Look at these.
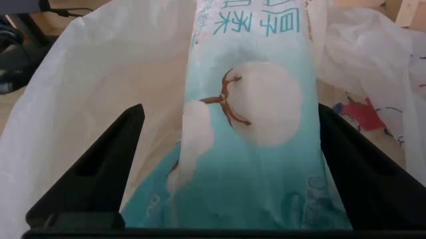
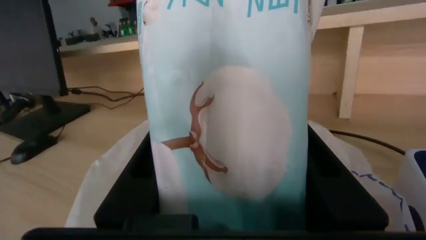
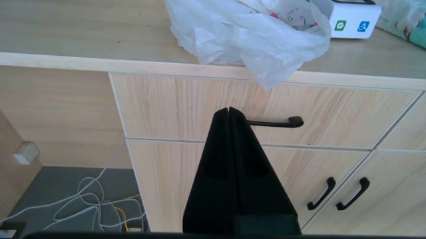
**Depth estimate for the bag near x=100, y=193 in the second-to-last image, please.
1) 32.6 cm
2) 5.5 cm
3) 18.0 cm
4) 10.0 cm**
3)

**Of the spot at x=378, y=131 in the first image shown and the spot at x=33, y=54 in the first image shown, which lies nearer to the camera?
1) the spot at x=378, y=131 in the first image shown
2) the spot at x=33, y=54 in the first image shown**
1)

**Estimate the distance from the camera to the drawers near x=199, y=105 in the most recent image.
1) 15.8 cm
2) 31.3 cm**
2)

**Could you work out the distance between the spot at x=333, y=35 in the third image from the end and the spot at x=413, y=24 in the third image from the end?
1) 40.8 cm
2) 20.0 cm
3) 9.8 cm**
2)

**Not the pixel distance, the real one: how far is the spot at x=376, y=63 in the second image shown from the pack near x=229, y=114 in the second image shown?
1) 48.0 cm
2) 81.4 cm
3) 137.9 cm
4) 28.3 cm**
1)

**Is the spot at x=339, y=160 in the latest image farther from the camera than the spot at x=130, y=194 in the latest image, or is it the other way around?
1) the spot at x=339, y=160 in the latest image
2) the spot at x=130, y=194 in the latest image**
2)

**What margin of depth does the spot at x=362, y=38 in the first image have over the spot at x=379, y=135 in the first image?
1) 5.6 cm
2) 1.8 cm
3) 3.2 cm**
3)

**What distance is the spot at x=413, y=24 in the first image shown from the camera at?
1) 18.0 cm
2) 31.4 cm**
2)

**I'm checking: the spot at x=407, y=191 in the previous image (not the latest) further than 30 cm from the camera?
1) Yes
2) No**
2)

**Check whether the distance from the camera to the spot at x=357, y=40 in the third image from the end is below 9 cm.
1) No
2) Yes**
1)

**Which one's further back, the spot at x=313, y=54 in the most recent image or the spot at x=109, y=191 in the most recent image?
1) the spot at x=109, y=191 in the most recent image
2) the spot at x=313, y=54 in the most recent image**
1)

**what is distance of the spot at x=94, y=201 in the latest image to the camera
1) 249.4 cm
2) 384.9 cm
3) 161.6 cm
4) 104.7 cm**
4)

